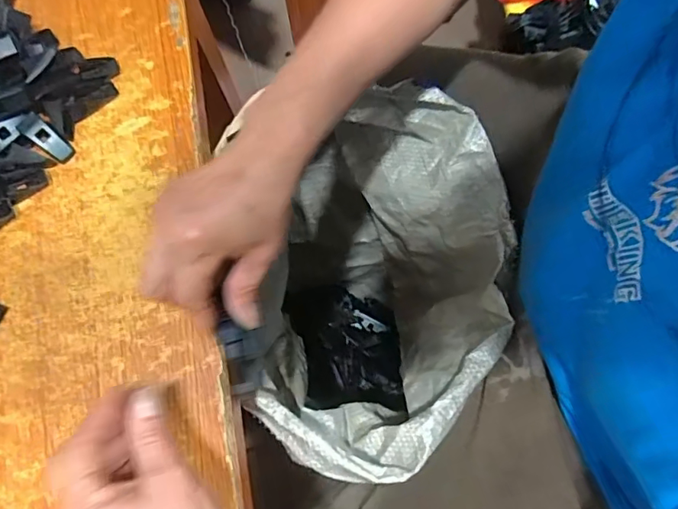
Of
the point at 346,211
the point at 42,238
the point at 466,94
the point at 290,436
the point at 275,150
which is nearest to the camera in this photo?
the point at 275,150

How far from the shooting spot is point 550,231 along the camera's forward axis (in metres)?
0.393

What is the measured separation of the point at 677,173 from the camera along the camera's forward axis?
0.882ft

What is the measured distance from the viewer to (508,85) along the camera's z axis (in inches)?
19.86

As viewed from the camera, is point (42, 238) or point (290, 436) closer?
point (42, 238)

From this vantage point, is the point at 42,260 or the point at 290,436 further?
the point at 290,436

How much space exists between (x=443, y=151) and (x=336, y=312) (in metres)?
0.455

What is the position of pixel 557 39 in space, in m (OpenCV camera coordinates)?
(0.305, -0.300, 0.706)

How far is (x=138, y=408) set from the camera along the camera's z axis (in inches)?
11.98

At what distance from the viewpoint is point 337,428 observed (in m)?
0.464

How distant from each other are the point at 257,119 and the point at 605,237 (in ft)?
0.767

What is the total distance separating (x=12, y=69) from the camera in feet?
1.254

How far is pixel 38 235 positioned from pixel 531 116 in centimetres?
44.7

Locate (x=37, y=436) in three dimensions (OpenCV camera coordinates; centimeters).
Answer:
(-20.5, 12.4, 34.5)

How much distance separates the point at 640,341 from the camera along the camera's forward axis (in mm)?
285

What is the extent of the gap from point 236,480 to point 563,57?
476 mm

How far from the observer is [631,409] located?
284 millimetres

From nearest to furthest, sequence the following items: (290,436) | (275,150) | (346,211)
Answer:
1. (275,150)
2. (290,436)
3. (346,211)

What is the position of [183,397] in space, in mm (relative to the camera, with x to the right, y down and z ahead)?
(-108, 99, 350)

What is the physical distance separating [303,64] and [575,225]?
0.706ft

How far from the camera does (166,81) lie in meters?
0.408

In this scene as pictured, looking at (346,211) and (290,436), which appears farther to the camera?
(346,211)

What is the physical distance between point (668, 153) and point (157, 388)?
1.124ft
